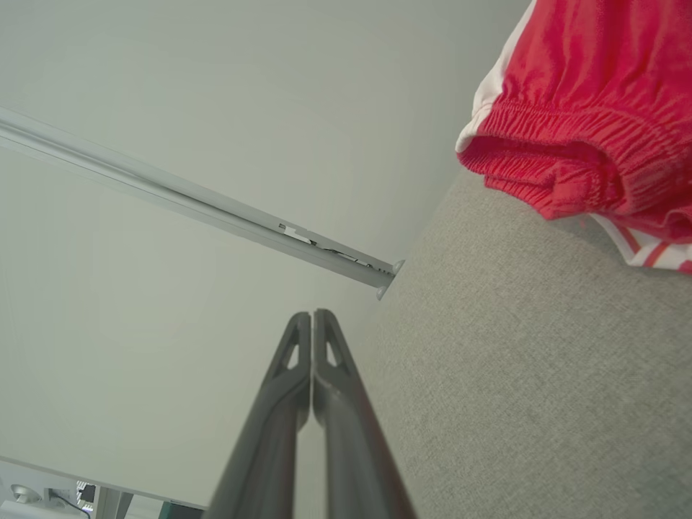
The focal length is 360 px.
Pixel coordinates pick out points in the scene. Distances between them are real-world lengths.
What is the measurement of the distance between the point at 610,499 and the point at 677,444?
0.04 meters

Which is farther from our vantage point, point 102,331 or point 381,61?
point 102,331

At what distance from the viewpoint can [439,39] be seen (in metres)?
0.63

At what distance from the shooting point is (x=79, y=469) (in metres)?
0.98

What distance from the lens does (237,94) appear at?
0.63 metres

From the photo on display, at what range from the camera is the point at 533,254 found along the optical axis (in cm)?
24.6

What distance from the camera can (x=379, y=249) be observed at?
0.78m

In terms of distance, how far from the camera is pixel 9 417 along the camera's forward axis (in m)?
0.86

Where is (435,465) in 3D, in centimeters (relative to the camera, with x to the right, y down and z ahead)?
(6.0, 13.9, 23.9)

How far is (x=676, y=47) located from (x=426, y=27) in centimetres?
57.6

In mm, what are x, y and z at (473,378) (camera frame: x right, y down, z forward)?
(84, 79, 244)

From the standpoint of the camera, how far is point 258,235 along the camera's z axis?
748 mm

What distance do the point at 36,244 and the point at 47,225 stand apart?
5.6cm

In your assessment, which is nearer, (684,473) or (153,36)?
(684,473)

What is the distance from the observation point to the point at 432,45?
0.63 metres

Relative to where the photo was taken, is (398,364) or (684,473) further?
(398,364)

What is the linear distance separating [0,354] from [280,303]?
0.75 metres

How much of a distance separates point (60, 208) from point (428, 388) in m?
0.79

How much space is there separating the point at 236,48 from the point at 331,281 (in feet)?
1.57

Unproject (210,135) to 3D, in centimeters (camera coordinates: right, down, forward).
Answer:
(-25.2, -23.0, 65.0)

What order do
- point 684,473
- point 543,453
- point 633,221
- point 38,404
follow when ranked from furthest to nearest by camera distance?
point 38,404, point 543,453, point 633,221, point 684,473

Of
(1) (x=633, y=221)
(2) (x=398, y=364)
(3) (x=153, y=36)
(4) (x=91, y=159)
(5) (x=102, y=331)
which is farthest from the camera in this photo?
(5) (x=102, y=331)

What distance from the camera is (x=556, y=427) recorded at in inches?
7.12
